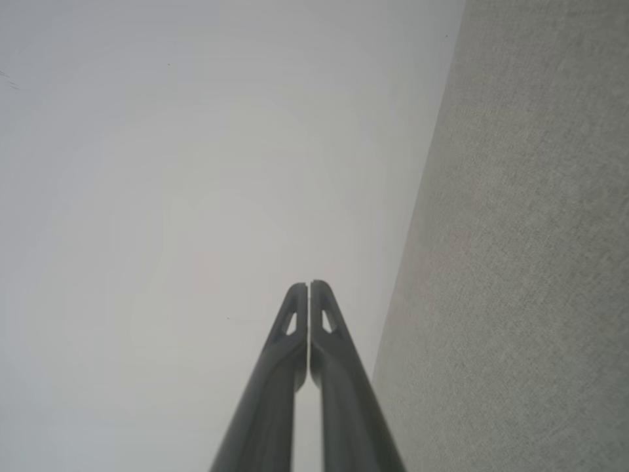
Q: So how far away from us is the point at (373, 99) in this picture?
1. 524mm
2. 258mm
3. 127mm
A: 1
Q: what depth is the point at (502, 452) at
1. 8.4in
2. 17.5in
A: 1
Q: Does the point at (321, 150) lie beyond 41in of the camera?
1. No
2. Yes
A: 1
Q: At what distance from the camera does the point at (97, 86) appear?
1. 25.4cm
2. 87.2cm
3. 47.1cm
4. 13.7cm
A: 3
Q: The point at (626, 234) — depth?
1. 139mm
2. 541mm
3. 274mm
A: 1
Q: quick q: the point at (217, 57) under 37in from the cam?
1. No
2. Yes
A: 2
